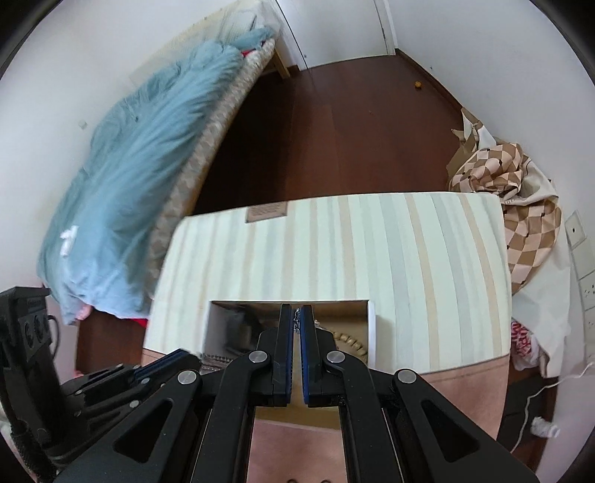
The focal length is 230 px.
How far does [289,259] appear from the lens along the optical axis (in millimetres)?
318

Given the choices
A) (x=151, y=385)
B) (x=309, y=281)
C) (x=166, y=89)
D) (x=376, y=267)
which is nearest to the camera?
(x=151, y=385)

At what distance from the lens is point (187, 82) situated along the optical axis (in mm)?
679

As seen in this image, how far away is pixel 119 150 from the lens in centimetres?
69.5

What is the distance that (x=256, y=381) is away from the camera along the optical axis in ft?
0.225

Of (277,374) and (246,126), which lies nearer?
(277,374)

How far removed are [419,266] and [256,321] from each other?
0.679 ft

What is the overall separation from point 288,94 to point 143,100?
3.851 ft

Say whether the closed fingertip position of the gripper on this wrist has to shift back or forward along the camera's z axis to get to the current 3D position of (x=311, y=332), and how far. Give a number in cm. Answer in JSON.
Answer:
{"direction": "back", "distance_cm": 3.7}

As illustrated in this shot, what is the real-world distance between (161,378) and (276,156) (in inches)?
46.82

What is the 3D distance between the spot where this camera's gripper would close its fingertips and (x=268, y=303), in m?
0.099

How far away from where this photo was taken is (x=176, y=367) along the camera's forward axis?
0.139 m

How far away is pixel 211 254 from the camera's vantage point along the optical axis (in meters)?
0.374

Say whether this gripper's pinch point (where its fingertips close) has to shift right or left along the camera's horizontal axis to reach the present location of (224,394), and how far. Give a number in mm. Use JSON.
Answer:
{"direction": "left", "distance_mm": 22}

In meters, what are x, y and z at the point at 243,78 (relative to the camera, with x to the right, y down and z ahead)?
(-0.257, -0.850, 0.860)

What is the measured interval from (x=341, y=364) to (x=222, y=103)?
0.951m

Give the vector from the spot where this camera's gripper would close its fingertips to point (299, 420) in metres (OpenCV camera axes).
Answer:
(0.003, 0.121, 0.044)

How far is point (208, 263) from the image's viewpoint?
0.369 metres

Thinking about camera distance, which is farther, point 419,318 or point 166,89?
point 166,89

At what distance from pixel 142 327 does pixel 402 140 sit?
161.8 cm

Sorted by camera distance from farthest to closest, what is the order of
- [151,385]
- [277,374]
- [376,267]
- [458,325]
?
[376,267] > [458,325] > [151,385] > [277,374]

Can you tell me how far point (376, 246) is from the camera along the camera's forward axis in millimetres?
283

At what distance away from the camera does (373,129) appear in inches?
39.87

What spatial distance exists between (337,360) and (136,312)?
1.633 feet

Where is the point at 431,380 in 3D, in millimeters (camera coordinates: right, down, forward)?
(150, 141, 191)

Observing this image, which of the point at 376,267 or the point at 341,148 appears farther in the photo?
the point at 341,148

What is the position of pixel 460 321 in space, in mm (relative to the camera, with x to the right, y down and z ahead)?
(189, 79, 206)
